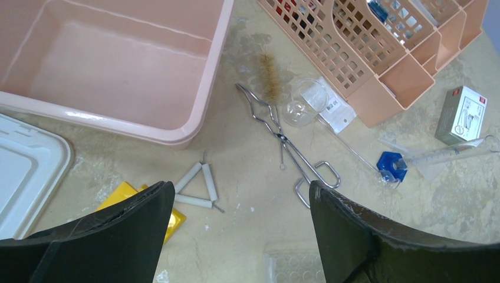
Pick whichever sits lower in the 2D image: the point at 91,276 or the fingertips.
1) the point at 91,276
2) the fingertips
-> 1
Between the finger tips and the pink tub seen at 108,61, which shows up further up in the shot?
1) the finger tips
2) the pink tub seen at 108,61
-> 2
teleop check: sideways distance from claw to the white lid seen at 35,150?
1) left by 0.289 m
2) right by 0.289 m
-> 1
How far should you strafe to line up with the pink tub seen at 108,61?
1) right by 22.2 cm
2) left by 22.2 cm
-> 2
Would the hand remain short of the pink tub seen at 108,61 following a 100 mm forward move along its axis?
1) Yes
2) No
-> 1
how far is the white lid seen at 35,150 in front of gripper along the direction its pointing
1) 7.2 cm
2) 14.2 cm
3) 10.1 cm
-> 2
